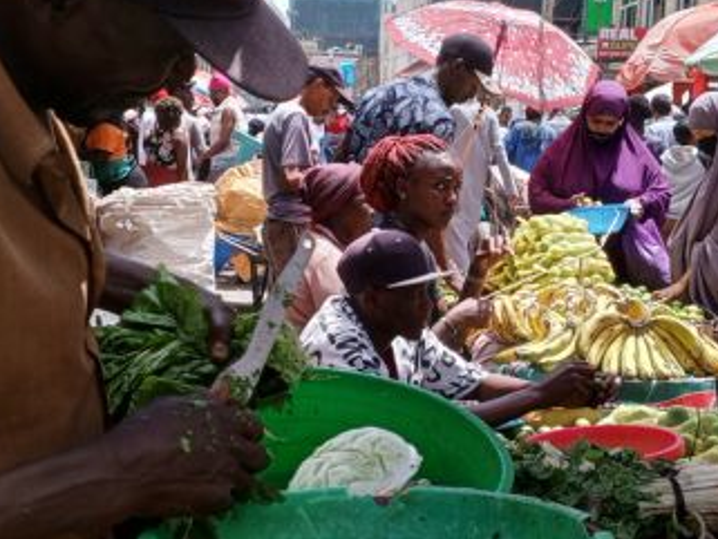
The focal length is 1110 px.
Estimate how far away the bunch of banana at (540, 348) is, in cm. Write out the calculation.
Endpoints: (495, 359), (574, 331)
True size ≈ 35.3 cm
Size in pixels = √((574 - 495)² + (359 - 331)²) = 84 px
Distance from the camera = focal length × true size / size in pixels = 1110 × 35.3 / 84 = 466.5 cm
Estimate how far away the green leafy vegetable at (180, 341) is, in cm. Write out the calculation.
Endpoints: (97, 353), (301, 354)
True size ≈ 31.0 cm
Size in pixels = √((301 - 97)² + (354 - 353)²) = 204 px
Distance from the camera = focal length × true size / size in pixels = 1110 × 31.0 / 204 = 168.7 cm
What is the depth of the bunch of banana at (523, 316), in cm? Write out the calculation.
Endpoints: (490, 319), (565, 319)
True size ≈ 33.9 cm
Size in pixels = 565 - 490 = 75 px
Distance from the camera = focal length × true size / size in pixels = 1110 × 33.9 / 75 = 501.7 cm
